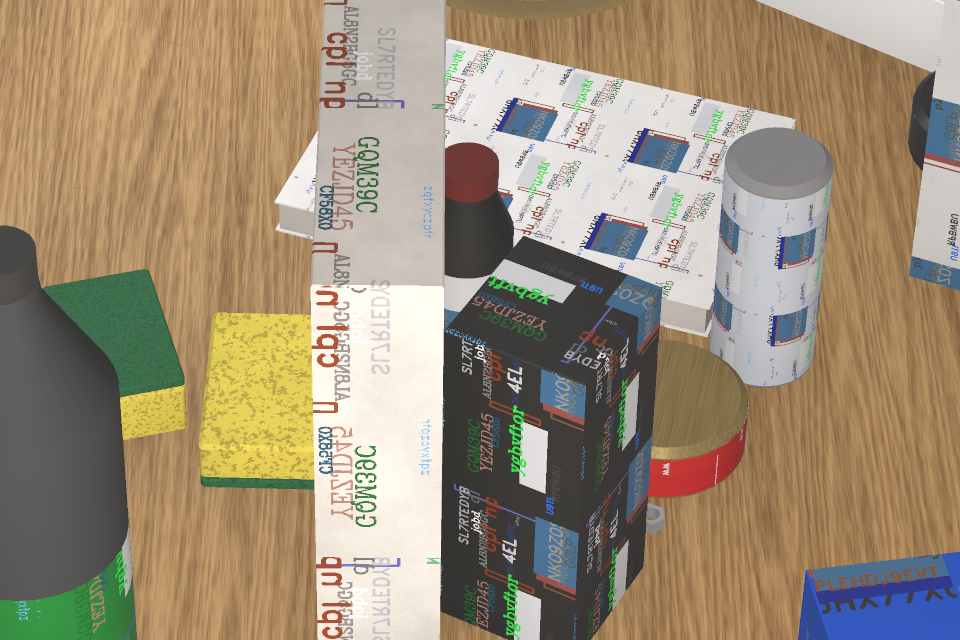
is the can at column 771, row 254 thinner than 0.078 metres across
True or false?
true

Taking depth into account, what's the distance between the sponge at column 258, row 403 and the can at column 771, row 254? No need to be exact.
Somewhere around 0.3 metres.

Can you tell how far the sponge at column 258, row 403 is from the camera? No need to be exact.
It's 1.8 metres away.

